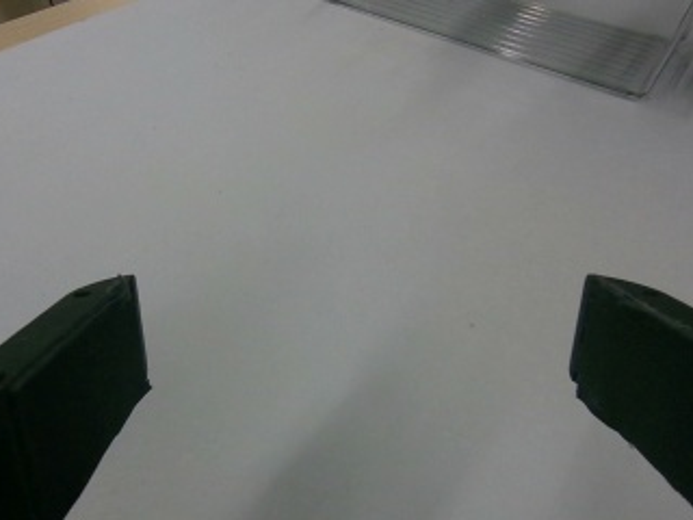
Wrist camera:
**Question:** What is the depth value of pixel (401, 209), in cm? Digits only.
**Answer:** 23.3

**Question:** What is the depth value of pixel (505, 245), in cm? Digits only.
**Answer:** 22.1

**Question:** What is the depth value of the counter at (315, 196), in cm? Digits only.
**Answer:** 23.4

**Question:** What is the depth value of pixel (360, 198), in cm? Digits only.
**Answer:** 23.6

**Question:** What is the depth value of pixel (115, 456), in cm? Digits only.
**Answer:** 14.8

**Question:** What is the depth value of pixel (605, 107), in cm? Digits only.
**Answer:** 30.1

